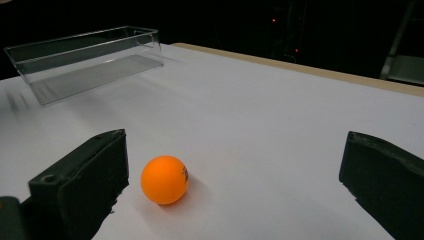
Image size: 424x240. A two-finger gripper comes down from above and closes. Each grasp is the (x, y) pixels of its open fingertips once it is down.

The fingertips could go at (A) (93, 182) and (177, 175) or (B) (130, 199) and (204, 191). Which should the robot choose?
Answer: B

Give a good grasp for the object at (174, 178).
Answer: [[132, 204], [201, 180]]

